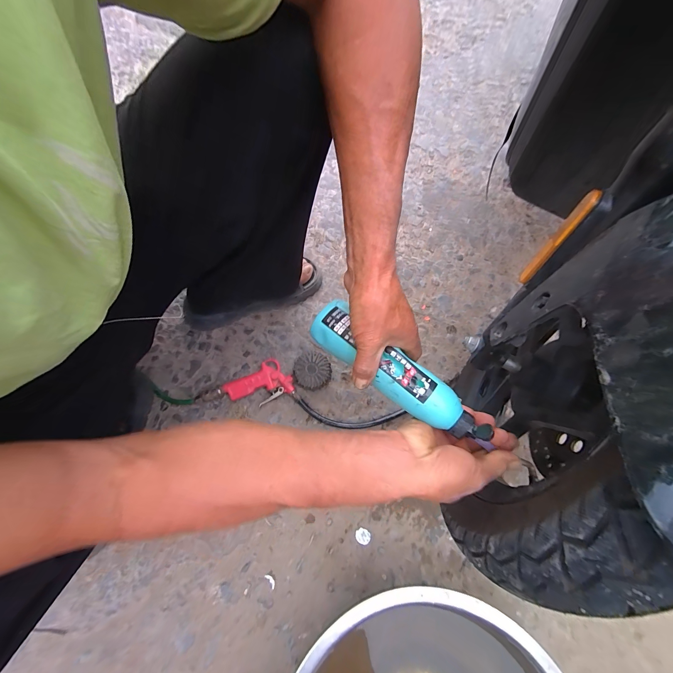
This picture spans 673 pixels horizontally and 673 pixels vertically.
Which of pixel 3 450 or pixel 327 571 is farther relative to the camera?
pixel 327 571

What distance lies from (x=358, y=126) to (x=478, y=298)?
0.507 metres

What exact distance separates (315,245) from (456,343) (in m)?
0.384

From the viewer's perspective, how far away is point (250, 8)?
0.613 ft

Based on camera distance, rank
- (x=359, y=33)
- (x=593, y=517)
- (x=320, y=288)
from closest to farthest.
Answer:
1. (x=593, y=517)
2. (x=359, y=33)
3. (x=320, y=288)

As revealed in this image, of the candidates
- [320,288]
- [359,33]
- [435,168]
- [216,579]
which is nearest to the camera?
[359,33]

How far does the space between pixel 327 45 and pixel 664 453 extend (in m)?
0.338

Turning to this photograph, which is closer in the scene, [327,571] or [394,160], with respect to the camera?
[394,160]

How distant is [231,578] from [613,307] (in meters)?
0.587

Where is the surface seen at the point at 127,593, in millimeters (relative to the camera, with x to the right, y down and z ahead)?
(-318, 392, 450)

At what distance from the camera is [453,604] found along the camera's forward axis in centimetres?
36.8

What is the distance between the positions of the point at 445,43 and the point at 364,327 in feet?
4.319

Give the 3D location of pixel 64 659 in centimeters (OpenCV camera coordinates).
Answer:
(-39.5, 46.9, 43.0)

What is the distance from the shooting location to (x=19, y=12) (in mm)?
127

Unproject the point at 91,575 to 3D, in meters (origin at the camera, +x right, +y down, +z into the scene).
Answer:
(-0.382, 0.373, 0.461)

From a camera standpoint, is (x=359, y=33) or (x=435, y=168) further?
(x=435, y=168)

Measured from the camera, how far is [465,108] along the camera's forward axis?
0.887 m

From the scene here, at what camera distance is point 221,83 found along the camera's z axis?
11.40 inches

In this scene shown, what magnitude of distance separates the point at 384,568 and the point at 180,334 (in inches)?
21.97

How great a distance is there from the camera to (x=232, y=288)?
513 millimetres

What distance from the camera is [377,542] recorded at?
1.560ft

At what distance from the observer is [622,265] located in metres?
0.201

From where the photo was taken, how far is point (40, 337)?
0.194 m
